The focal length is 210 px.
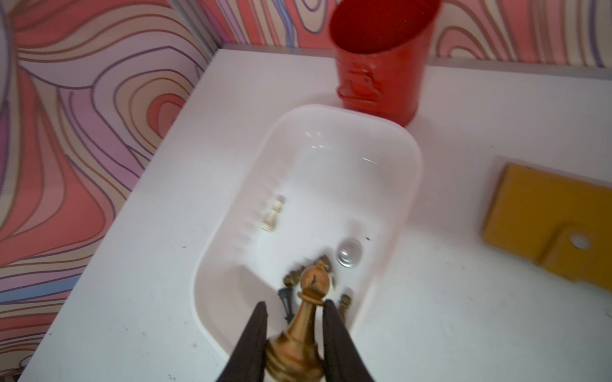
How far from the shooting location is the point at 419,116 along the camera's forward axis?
266 millimetres

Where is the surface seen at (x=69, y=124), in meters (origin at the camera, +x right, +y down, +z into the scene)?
(-0.379, -0.103, 0.358)

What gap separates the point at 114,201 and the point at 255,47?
1.388 feet

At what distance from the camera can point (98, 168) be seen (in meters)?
0.407

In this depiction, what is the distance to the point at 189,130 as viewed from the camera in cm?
41.6

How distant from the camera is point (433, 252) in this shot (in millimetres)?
214

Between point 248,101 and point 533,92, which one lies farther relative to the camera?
point 248,101

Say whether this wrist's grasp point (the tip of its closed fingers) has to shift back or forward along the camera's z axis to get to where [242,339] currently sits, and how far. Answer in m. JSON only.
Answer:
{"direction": "back", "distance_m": 0.024}

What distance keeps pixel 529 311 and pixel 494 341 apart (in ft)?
0.121

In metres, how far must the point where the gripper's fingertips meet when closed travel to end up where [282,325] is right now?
0.168

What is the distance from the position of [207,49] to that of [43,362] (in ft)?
2.045

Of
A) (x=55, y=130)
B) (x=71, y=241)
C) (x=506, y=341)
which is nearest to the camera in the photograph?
(x=506, y=341)

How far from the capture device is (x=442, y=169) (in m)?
0.237

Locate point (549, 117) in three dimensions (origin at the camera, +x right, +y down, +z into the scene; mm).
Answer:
(260, -70, 219)

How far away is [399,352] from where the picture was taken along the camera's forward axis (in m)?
0.197

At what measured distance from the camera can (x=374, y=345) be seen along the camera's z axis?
0.673ft

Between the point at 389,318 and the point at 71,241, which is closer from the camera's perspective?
the point at 389,318

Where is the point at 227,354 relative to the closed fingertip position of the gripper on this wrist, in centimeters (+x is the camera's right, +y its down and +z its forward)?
(-5.9, 8.1, 8.9)

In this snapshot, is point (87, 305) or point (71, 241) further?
point (71, 241)

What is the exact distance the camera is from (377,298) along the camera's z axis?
217mm

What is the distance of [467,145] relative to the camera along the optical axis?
0.776 ft

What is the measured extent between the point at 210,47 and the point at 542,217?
615mm

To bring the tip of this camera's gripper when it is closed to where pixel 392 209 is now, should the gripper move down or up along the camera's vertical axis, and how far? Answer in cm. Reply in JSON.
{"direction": "up", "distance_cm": 3.0}

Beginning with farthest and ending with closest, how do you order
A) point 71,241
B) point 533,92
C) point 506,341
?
point 71,241, point 533,92, point 506,341

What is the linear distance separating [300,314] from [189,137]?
406mm

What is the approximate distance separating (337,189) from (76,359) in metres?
0.453

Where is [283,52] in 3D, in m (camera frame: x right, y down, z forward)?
(-0.022, -0.248, 0.414)
